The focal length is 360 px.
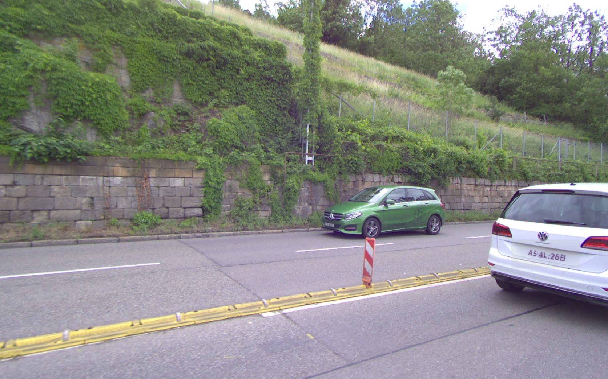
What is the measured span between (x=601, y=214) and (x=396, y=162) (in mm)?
11483

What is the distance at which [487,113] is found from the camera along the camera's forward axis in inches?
1253

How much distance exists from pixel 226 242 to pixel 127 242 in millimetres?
2444

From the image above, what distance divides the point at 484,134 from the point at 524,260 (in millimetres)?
22887

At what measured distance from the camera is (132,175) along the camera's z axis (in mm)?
9933

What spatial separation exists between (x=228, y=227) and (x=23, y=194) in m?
5.21

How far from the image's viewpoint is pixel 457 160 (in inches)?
677

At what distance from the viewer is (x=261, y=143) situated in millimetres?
13489

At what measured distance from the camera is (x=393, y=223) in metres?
11.1

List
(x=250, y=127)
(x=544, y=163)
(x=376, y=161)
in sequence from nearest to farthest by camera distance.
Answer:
(x=250, y=127)
(x=376, y=161)
(x=544, y=163)

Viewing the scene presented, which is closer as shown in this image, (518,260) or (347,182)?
(518,260)

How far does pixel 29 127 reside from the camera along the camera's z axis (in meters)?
9.20

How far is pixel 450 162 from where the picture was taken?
16.2 meters

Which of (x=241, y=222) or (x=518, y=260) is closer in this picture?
(x=518, y=260)

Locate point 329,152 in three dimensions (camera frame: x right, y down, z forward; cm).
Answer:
(97, -134, 1367)

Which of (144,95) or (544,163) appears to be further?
(544,163)

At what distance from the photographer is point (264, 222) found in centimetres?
1161

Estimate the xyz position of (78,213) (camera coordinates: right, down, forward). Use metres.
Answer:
(-5.87, 0.60, 9.14)

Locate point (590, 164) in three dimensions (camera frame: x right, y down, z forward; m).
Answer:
(19.22, -1.60, 24.57)

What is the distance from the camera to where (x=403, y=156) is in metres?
15.4

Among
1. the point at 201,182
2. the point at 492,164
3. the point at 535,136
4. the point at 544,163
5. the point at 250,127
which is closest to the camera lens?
the point at 201,182

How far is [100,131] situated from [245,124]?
15.2 feet

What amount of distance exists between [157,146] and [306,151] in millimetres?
5585
